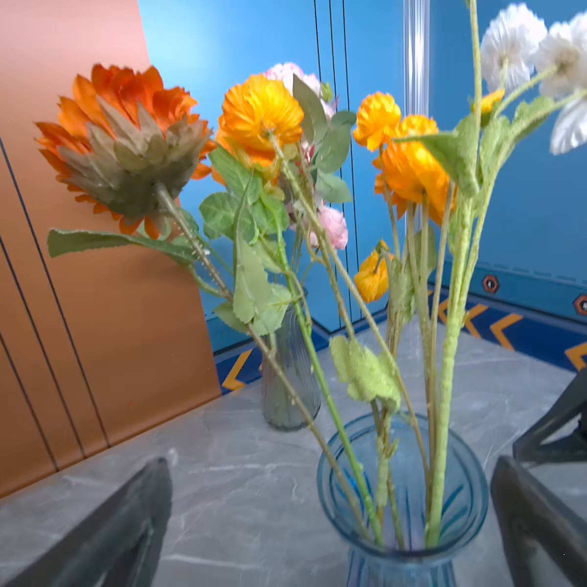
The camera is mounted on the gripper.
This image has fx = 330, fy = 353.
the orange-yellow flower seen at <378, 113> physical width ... 1.2 in.
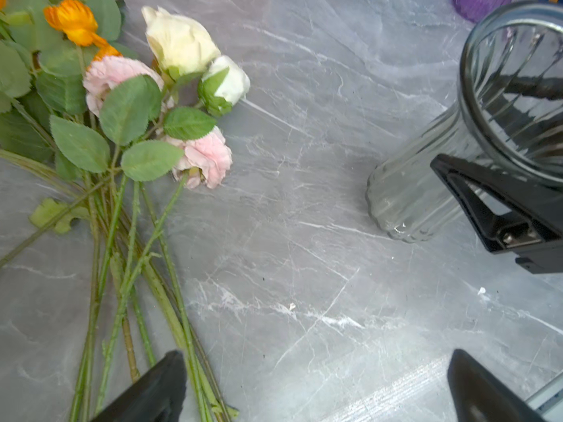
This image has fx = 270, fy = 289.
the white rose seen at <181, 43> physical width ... 2.3 in.
